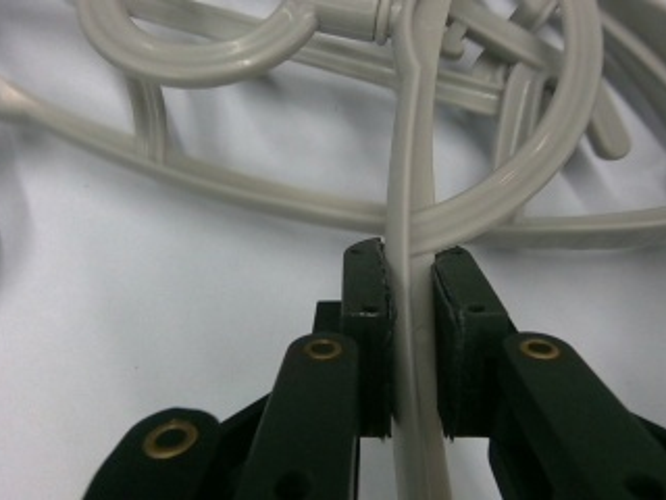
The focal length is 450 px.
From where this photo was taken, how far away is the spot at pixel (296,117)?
154 mm.

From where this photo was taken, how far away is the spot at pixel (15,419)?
135 mm.

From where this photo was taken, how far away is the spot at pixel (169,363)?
135 mm.

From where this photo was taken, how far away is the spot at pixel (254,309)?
138 mm.

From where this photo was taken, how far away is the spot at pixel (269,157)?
151 mm.

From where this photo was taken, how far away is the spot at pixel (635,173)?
138 mm.

